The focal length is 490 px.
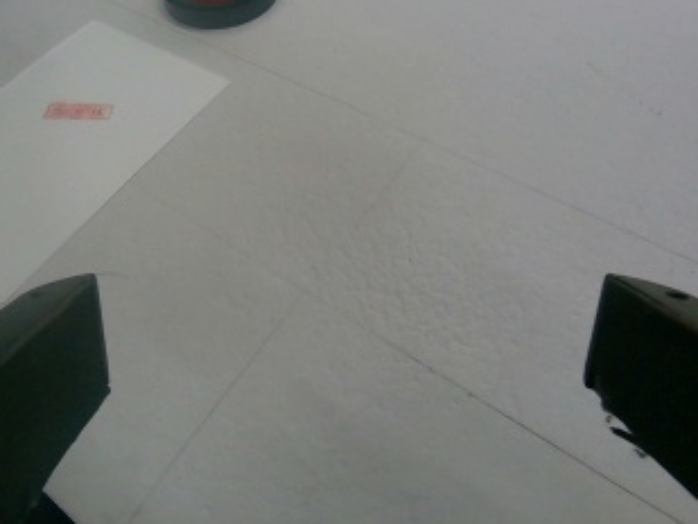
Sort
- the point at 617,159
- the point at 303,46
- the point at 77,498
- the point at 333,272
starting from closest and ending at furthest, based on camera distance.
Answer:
the point at 77,498 → the point at 333,272 → the point at 617,159 → the point at 303,46

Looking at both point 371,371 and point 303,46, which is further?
point 303,46

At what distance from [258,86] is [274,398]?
0.512ft

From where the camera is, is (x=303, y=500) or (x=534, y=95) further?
(x=534, y=95)

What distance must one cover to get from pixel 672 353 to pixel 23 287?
8.29 inches

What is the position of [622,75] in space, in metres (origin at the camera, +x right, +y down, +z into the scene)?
(0.130, -0.090, 0.249)

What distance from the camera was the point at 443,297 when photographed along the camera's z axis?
0.622 feet

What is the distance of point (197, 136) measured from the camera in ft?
0.744

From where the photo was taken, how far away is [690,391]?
7.6 centimetres

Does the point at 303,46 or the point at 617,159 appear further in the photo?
the point at 303,46

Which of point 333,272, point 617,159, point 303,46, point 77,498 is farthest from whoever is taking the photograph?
point 303,46

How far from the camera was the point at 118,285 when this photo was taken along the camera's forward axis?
0.618ft

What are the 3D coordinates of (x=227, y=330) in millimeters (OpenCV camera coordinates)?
(-46, 26, 181)

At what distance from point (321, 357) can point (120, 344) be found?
0.076 metres

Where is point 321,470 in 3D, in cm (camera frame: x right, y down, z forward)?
(-0.9, 6.8, 15.9)

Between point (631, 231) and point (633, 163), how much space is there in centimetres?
3.6

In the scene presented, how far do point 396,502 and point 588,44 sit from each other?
0.782 ft

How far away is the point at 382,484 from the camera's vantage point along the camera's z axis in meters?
0.157

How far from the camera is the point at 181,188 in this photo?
212 mm

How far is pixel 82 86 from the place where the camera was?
0.795 feet

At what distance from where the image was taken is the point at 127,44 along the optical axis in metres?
0.260

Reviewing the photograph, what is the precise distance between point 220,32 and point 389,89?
10.2 centimetres

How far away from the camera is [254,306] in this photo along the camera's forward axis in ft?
0.609
